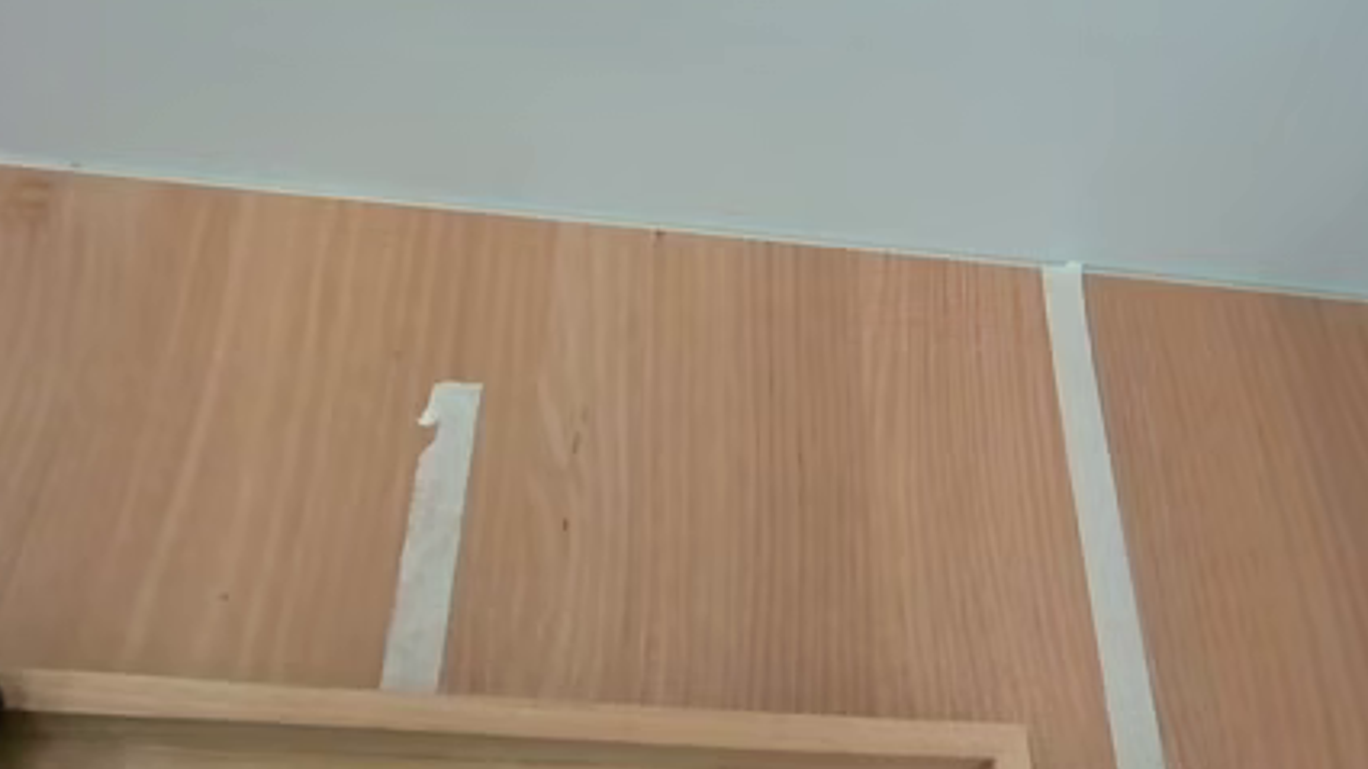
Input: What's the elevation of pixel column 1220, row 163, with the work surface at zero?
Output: 44mm.
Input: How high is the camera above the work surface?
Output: 263mm.
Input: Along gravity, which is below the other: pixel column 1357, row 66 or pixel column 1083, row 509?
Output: Pixel column 1083, row 509.
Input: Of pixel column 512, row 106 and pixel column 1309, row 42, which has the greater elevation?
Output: Pixel column 1309, row 42.
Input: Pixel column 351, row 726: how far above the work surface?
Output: 23mm.
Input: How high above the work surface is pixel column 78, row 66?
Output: 34mm.
